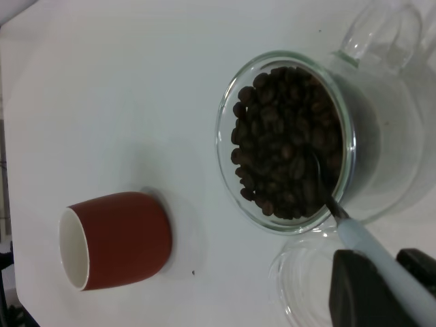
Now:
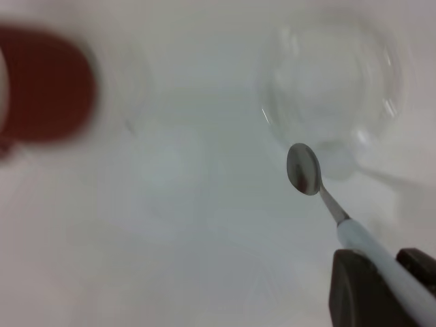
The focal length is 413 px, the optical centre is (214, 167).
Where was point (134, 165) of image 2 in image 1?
[191, 296]
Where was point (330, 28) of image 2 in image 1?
[327, 223]
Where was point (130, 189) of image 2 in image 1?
[190, 315]
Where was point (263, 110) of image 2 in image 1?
[279, 282]
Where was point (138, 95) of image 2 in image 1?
[190, 239]
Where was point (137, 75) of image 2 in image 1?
[188, 222]
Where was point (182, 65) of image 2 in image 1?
[217, 222]
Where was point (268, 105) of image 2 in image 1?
[283, 279]
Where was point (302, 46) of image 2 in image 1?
[305, 233]
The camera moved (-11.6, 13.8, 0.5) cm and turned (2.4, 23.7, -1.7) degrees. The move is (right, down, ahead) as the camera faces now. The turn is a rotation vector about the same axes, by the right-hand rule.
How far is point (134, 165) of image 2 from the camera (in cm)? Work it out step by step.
In image 1: (191, 296)
Lens distortion: small
With the camera's turn undone = (191, 296) rotated by (-2.4, -23.7, 1.7) degrees = (-2, 329)
Disparity in y = 329 - 165 = 164 px
Pixels from centre = 329 - 167 = 162 px
Depth = (focal length * move down - pixels from centre * move ahead) / disparity = (413 * 13.8 - 162 * 0.5) / 164 = (5699.4 - 81) / 164 = 5618.4 / 164 = 34.3 cm
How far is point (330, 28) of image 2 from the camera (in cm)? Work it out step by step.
In image 1: (327, 223)
Lens distortion: small
With the camera's turn undone = (327, 223) rotated by (-2.4, -23.7, 1.7) degrees = (151, 240)
Disparity in y = 240 - 28 = 212 px
Pixels from centre = 240 - 167 = 73 px
Depth = (focal length * move down - pixels from centre * move ahead) / disparity = (413 * 13.8 - 73 * 0.5) / 212 = (5699.4 - 36.5) / 212 = 5662.9 / 212 = 26.7 cm
